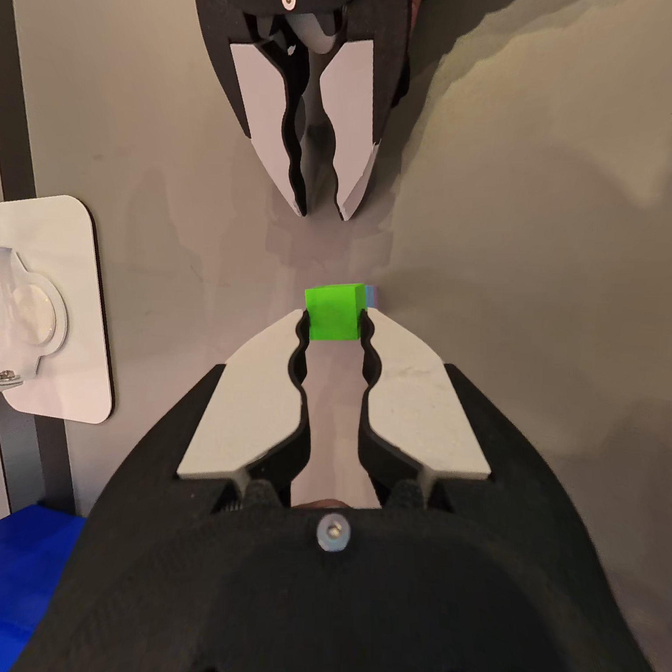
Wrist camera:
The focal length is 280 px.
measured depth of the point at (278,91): 14 cm
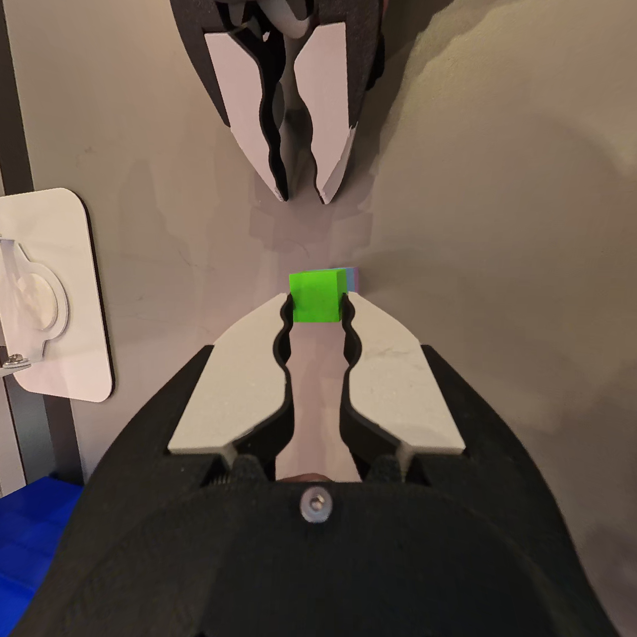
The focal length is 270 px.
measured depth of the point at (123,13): 22 cm
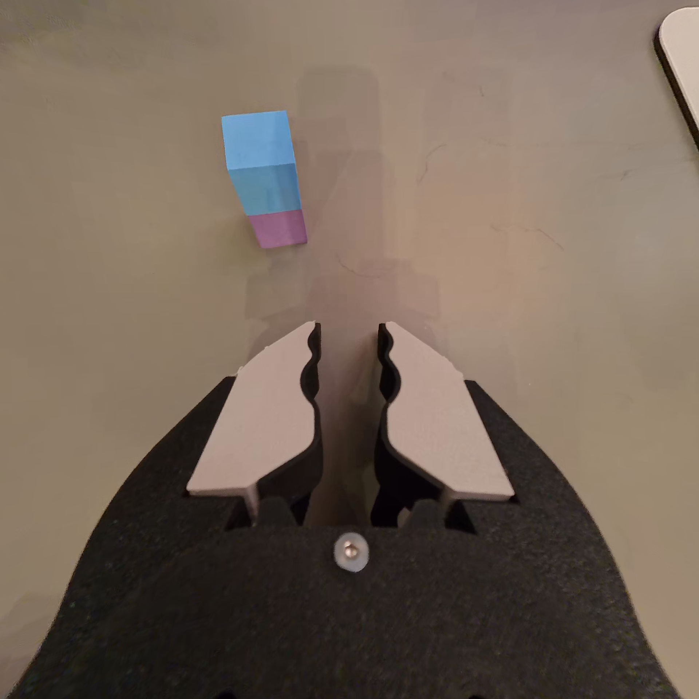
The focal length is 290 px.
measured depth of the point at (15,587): 12 cm
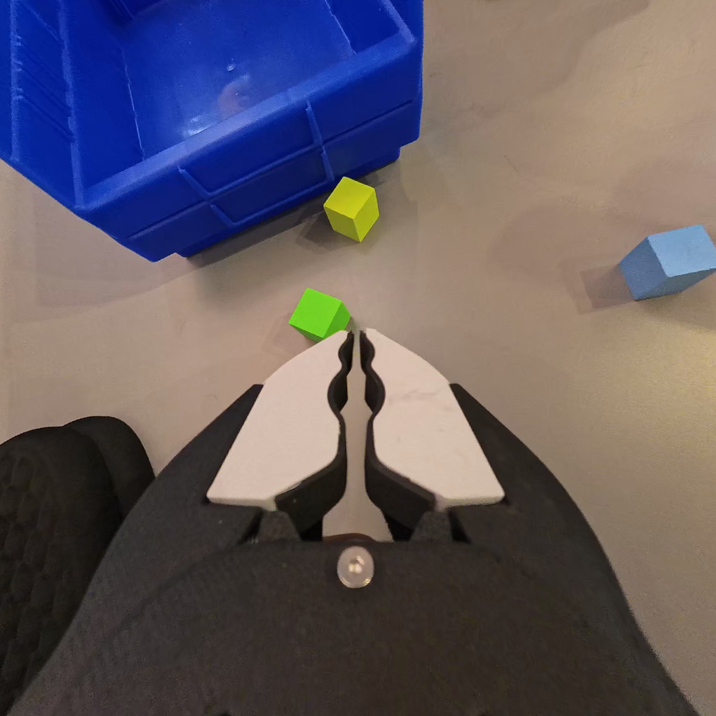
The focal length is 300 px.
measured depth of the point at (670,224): 18 cm
